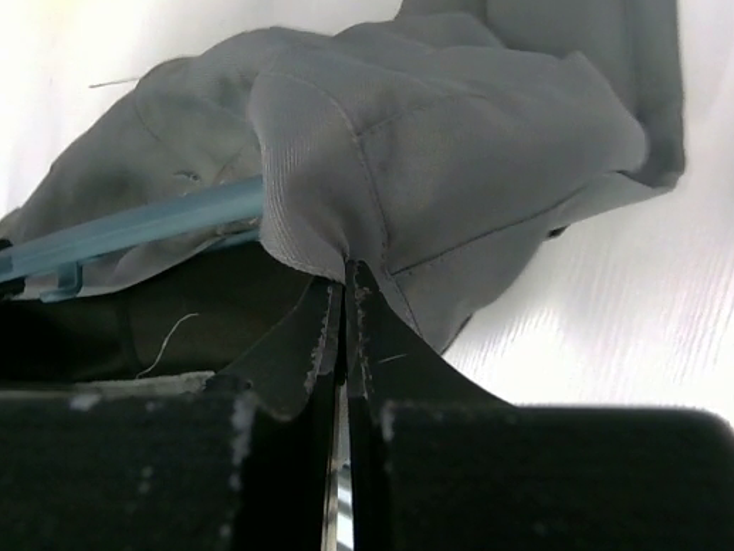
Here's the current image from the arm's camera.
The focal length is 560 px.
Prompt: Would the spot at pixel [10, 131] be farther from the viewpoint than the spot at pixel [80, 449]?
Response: yes

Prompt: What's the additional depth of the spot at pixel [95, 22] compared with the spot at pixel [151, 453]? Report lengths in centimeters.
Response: 48 centimetres more distance.

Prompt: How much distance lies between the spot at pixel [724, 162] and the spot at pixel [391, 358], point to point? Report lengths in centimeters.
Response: Close to 30 centimetres.

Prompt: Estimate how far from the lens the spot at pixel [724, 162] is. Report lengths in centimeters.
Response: Around 30 centimetres.

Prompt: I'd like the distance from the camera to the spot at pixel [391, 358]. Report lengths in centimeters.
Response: Its depth is about 9 centimetres.

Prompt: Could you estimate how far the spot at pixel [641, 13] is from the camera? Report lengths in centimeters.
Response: It's roughly 30 centimetres from the lens.

